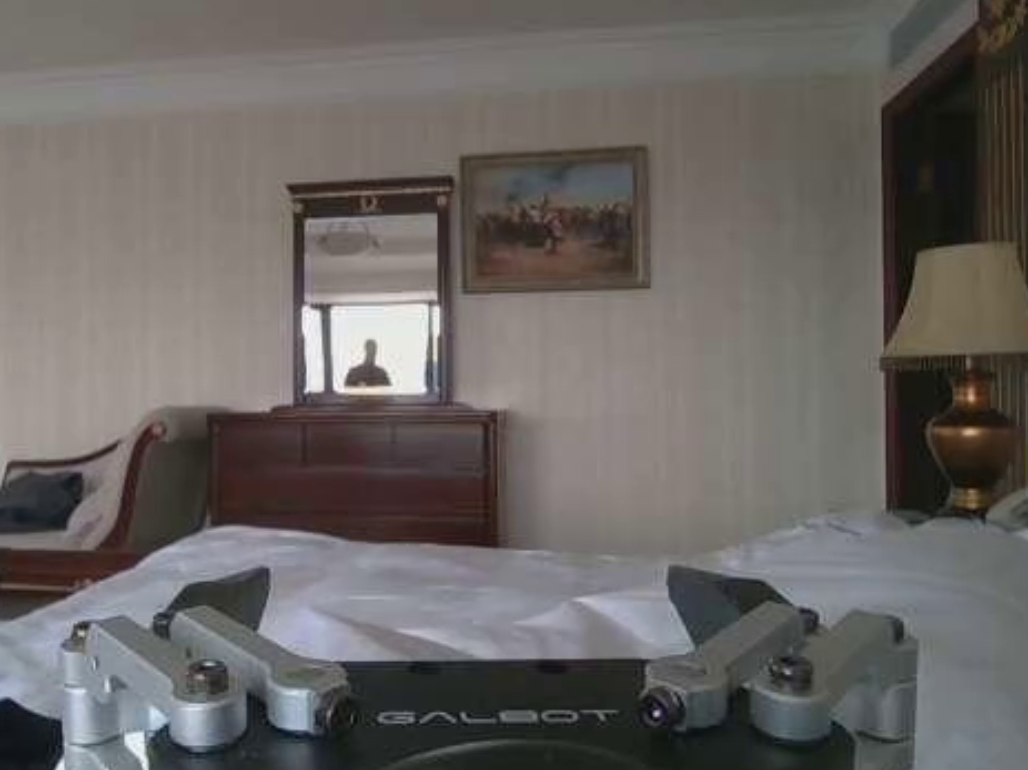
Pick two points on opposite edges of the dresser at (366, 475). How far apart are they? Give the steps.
Actual size ≈ 115.6 cm
Endpoints: (212, 475), (500, 475)
Size in the image = 500 - 212 = 288 px
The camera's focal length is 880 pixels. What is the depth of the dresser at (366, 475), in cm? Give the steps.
Distance from the camera = focal length * actual size / size in the image = 880 * 115.6 / 288 = 353.2 cm
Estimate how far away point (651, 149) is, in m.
3.73
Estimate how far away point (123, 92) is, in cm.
411.5
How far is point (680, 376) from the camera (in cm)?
369.8
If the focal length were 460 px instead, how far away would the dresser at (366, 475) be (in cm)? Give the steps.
Distance from the camera = focal length * actual size / size in the image = 460 * 115.6 / 288 = 184.6 cm
